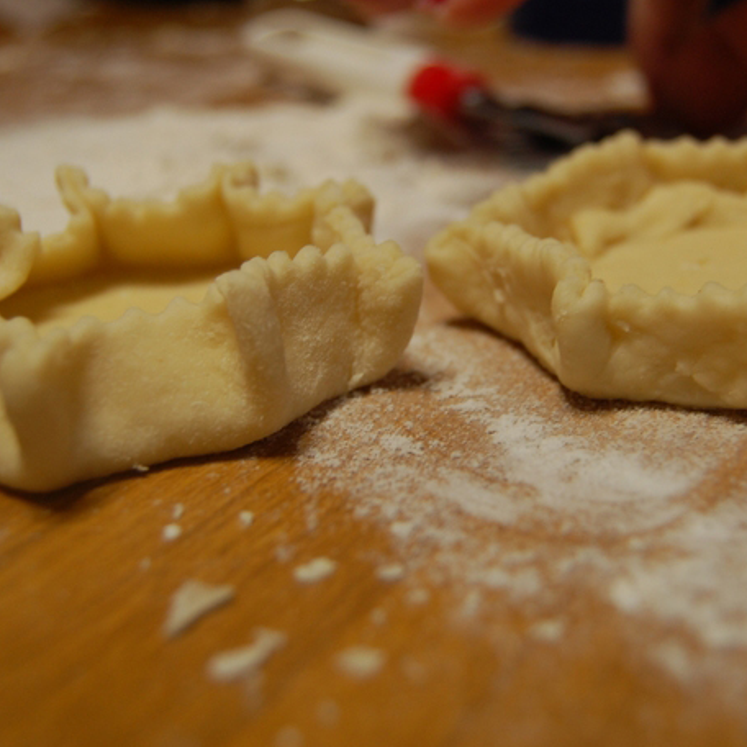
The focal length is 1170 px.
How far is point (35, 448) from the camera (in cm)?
14.8
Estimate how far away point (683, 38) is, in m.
0.276
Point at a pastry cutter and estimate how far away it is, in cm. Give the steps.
Position in the image: (418, 81)
Edges: (244, 25), (634, 126)
Size in the image = sqrt((634 - 244)^2 + (126 - 25)^2) = 403 px
True size ≈ 9.8 cm
Depth = focal length * true size / size in the image = 1170 * 9.8 / 403 = 28.5 cm
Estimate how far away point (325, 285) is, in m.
0.165
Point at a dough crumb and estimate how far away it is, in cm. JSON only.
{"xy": [244, 656], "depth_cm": 13.4}
